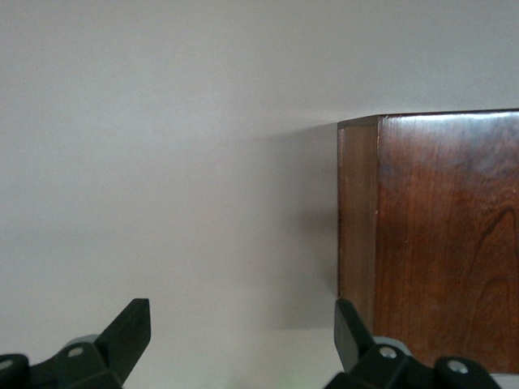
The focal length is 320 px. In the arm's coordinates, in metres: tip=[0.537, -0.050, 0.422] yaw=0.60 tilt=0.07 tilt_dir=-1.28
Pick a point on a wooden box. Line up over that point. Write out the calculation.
Wooden box: at (430, 180)
Spot straight below the gripper: (261, 195)
Error right in the image: about 0.204 m
Error up in the image: about 0.047 m
Image right, in the arm's axes = (cos(yaw), sin(yaw)) = (cos(0.60), sin(0.60)) = (0.825, 0.565)
Image up, in the arm's axes = (-sin(yaw), cos(yaw)) = (-0.565, 0.825)
Move = error right * image right + error up * image up = 0.204 * (0.825, 0.565) + 0.047 * (-0.565, 0.825) = (0.142, 0.154) m
Target = tip + move = (0.537, -0.050) + (0.142, 0.154) = (0.679, 0.104) m
Length of the move = sqrt(0.142^2 + 0.154^2) = 0.209 m
Already lined up (within 0.02 m)? 0.209 >= 0.02, so no
